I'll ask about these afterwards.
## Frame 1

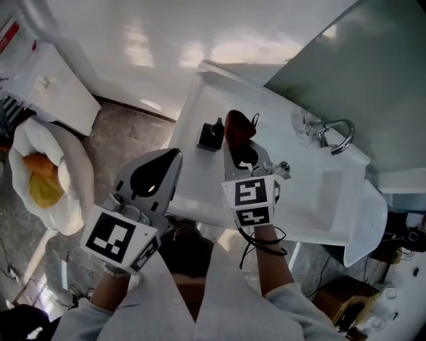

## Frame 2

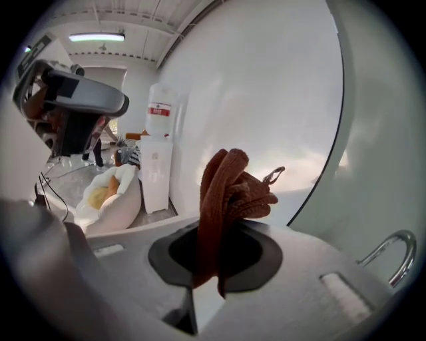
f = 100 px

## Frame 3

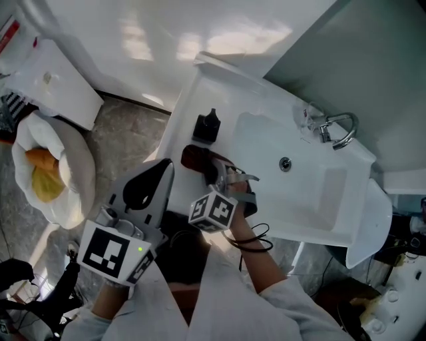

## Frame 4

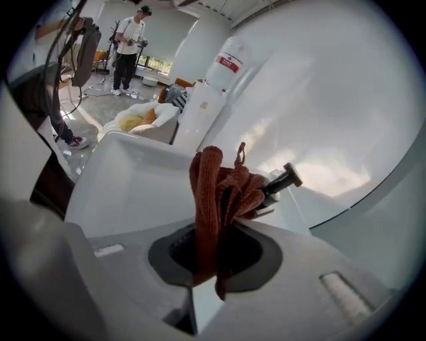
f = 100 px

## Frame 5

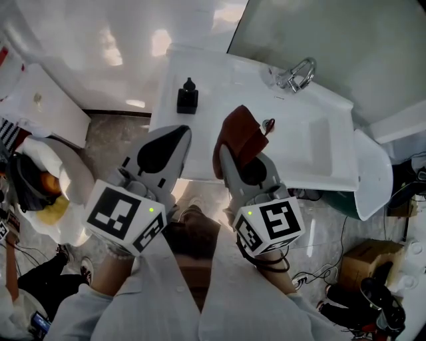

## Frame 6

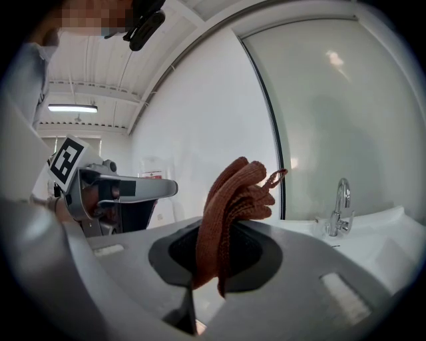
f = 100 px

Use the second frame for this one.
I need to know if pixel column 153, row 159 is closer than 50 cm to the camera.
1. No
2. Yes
1
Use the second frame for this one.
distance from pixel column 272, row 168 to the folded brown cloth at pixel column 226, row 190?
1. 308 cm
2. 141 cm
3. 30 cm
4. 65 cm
3
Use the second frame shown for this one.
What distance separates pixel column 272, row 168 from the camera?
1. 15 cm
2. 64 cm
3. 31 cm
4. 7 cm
3
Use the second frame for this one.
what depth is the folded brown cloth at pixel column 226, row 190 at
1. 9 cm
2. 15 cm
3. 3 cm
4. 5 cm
1
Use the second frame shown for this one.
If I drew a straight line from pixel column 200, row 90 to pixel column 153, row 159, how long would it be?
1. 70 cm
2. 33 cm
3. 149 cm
1
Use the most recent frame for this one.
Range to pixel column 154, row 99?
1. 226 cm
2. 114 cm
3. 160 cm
3
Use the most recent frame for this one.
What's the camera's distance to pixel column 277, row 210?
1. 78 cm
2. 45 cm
2
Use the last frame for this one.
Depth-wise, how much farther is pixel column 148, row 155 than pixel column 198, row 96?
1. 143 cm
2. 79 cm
2
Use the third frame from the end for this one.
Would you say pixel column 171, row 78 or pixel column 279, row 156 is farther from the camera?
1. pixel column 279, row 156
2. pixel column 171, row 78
2
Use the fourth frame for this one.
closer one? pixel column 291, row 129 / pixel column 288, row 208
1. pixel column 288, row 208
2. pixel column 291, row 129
1
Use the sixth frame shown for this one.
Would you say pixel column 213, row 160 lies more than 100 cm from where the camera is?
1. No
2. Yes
1
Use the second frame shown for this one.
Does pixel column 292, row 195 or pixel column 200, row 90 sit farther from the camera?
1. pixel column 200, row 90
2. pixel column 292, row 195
1
